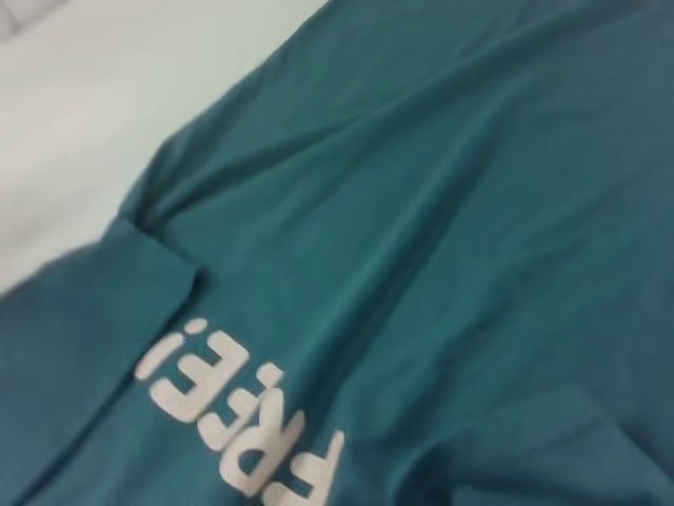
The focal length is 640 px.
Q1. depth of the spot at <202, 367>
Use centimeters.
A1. It's about 37.1 centimeters away.

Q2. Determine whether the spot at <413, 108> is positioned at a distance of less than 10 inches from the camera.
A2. No

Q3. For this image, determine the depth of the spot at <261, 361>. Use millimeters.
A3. The spot at <261, 361> sits about 365 millimeters away.

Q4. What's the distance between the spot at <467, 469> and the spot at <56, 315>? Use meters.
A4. Looks like 0.288 meters.

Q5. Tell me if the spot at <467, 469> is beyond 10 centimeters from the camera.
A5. Yes

